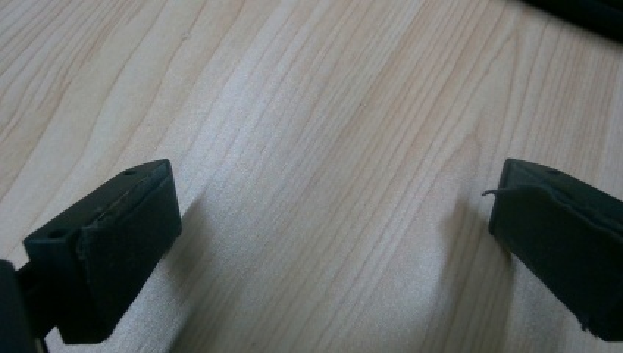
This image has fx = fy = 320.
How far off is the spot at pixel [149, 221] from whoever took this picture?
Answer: 0.072 m
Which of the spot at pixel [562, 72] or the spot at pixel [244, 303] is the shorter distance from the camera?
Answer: the spot at pixel [244, 303]
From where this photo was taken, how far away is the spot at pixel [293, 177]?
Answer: 0.105 m
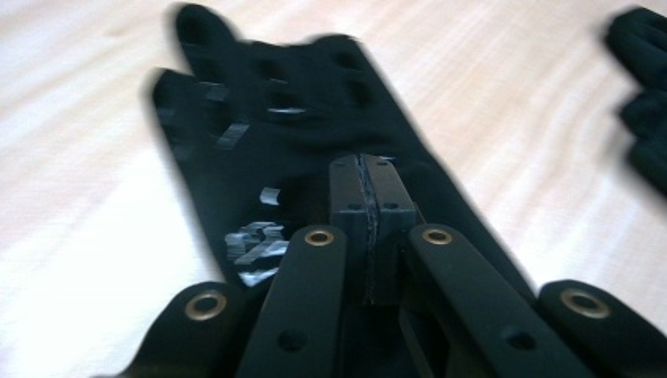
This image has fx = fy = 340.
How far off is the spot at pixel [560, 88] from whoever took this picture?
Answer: 0.175 m
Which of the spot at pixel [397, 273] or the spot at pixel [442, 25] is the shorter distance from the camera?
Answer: the spot at pixel [397, 273]
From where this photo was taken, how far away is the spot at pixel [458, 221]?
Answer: 0.119 m
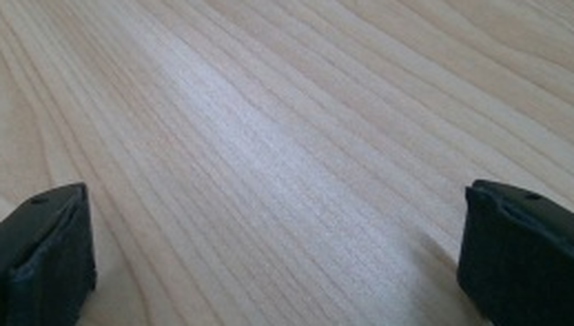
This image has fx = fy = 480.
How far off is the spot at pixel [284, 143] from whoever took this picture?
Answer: 0.122 m
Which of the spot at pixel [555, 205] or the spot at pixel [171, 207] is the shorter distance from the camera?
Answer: the spot at pixel [555, 205]
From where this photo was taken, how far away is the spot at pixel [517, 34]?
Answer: 0.150 m
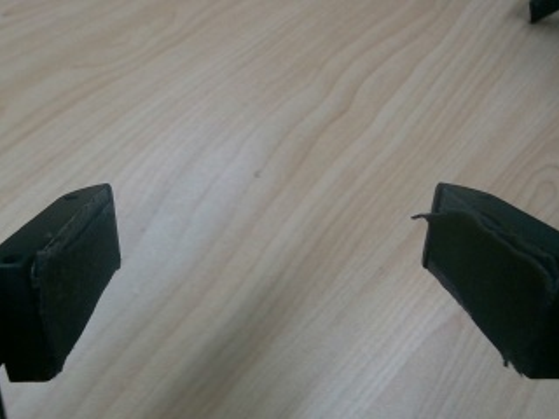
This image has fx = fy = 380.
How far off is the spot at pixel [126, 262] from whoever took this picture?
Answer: 0.161 m
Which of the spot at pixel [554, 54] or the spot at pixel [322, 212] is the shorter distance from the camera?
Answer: the spot at pixel [322, 212]
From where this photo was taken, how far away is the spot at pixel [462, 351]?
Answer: 0.176 m
